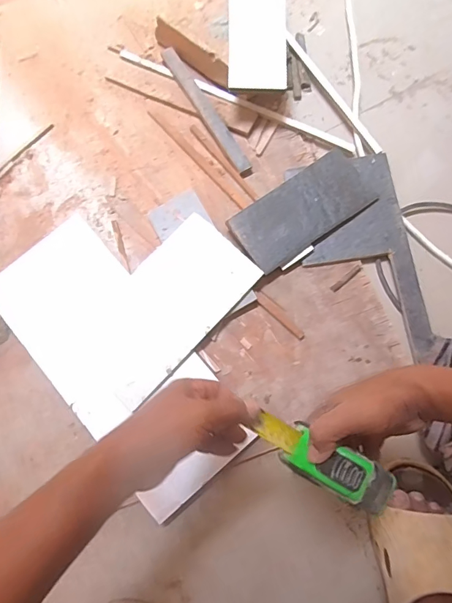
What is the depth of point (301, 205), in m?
0.58
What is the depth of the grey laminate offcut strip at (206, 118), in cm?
63.0
